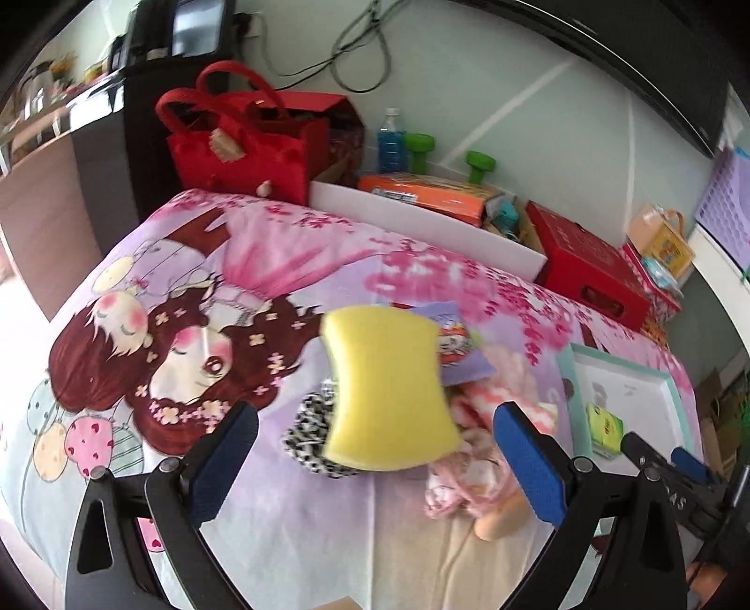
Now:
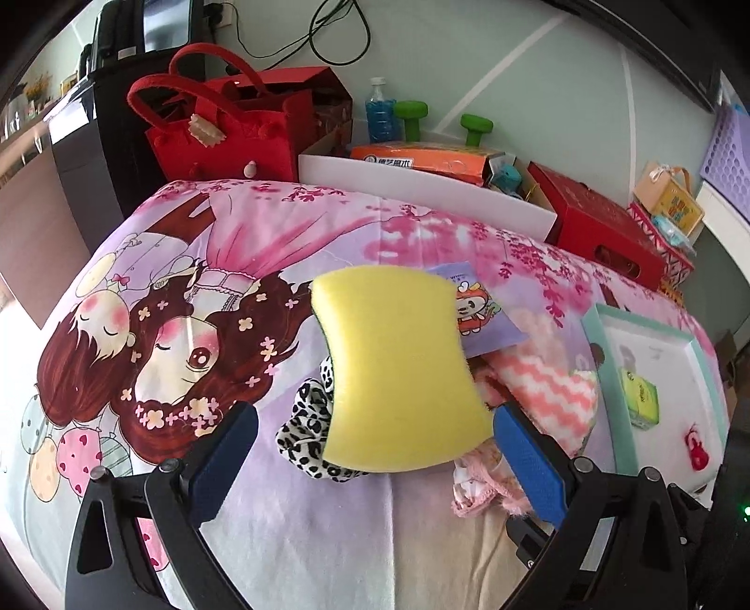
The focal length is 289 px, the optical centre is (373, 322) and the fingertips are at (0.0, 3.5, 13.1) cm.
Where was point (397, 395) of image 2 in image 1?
[388, 412]
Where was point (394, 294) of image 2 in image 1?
[390, 331]
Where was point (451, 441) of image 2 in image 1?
[427, 451]
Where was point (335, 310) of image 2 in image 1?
[341, 341]
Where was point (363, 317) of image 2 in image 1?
[364, 348]
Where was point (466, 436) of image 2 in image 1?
[439, 448]
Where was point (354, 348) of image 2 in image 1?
[355, 373]
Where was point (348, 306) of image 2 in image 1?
[351, 338]
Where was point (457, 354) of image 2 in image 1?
[436, 383]
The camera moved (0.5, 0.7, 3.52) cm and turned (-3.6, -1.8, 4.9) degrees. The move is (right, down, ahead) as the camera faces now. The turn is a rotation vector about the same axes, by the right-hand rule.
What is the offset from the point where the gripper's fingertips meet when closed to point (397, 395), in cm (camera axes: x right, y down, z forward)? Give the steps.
Match in image 1: (388, 412)
Lens distortion: small
Without the rotation = (388, 412) rotated by (3.6, 1.8, -4.9) degrees = (404, 391)
Disparity in x = 404 − 397 = 7 px, too small to triangulate
Estimated depth ≈ 11.2 cm
Right of the camera = (x − centre x) × depth / focal length = (397 − 373) × 11.2 / 289 = 0.9 cm
Down from the camera = (y − centre y) × depth / focal length = (395 − 322) × 11.2 / 289 = 2.8 cm
Offset = (right, down, depth) − fingertips = (0.9, 2.8, 11.2) − (0.0, 3.5, 13.1) = (0.9, -0.7, -1.9) cm
Between the fingers? maybe
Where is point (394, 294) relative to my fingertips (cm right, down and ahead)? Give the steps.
Match in image 1: (390, 331)
Lens distortion: small
Without the rotation = (390, 331) rotated by (3.6, 1.8, -4.9) degrees = (399, 311)
Disparity in y = 311 − 294 = 17 px
Pixels from centre = 311 − 322 = -11 px
Depth = (focal length × move down − pixels from centre × move ahead) / disparity = (289 × 0.7 − (-11) × 3.52) / 17 = (202.3 − (-38.72)) / 17 = 241.02 / 17 = 14.2 cm
Right of the camera = (x − centre x) × depth / focal length = (394 − 373) × 14.2 / 289 = 1.0 cm
Down from the camera = (y − centre y) × depth / focal length = (294 − 322) × 14.2 / 289 = -1.4 cm
Offset = (right, down, depth) − fingertips = (1.0, -1.4, 14.2) − (0.0, 3.5, 13.1) = (1.0, -4.9, 1.1) cm
Between the fingers? no
